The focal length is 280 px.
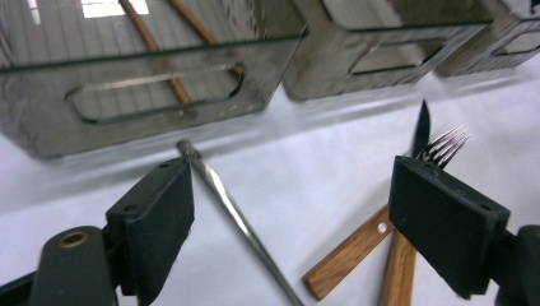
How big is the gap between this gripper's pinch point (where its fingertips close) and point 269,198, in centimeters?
7.5

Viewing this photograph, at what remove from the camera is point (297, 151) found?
0.206 metres

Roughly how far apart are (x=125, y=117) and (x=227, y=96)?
0.190ft

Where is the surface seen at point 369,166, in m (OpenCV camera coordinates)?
(0.079, 0.010, 0.219)

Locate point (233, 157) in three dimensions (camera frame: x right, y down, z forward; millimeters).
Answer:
(-25, 3, 189)

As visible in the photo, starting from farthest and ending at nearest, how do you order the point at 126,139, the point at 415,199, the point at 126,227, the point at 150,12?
the point at 150,12
the point at 126,139
the point at 415,199
the point at 126,227

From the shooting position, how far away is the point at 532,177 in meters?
0.268

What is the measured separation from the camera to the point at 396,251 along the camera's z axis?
18.3cm

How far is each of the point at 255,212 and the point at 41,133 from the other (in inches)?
4.72

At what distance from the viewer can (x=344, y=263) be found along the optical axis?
16.7 centimetres

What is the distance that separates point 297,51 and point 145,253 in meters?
0.168

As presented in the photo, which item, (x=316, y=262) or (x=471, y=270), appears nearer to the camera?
(x=471, y=270)

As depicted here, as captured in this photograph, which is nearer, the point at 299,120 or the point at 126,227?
the point at 126,227

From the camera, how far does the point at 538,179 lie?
0.269 meters

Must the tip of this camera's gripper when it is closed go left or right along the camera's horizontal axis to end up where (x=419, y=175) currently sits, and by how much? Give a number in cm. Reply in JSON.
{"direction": "right", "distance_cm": 3.6}

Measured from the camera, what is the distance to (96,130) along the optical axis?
146 millimetres

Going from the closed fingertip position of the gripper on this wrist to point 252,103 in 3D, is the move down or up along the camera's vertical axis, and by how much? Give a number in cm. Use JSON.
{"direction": "up", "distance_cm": 4.2}

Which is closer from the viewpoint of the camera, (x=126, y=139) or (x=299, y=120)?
(x=126, y=139)

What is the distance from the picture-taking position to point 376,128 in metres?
0.238

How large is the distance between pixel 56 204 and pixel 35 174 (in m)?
0.022

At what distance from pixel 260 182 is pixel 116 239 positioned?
0.415ft

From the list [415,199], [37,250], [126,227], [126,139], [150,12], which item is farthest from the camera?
[150,12]

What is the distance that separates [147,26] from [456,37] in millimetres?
239

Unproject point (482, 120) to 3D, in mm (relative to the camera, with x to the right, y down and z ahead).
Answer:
(219, -34, 283)

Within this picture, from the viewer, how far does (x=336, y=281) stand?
163 millimetres

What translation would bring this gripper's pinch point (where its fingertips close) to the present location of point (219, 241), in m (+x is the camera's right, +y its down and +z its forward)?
(-0.039, 0.045, 0.051)

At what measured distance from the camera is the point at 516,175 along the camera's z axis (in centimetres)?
26.3
